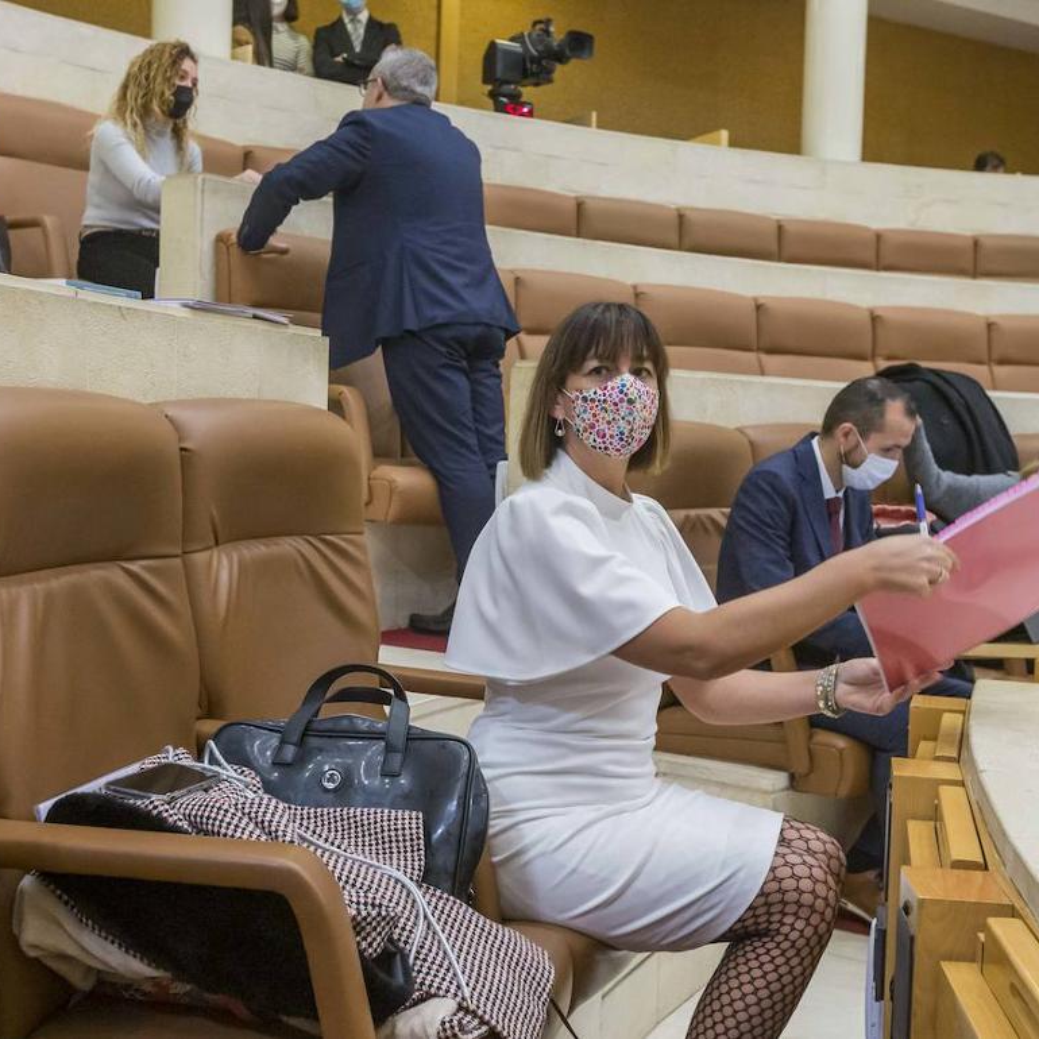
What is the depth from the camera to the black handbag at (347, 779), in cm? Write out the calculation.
Edges: (208, 739), (474, 886)
Real size parallel to the image plane ≈ 30.4 cm
Size in pixels = √((474 - 208)² + (886 - 739)²) = 304 px
Focal length ≈ 1440 px
Distance from the camera = focal length · real size / size in pixels = 1440 · 30.4 / 304 = 144.0 cm
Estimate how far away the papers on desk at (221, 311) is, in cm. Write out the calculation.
Edges: (154, 299), (291, 322)
Real size parallel to the image plane ≈ 21.4 cm
Size in pixels = √((291 - 154)² + (322 - 299)²) = 139 px
Distance from the camera = focal length · real size / size in pixels = 1440 · 21.4 / 139 = 221.7 cm
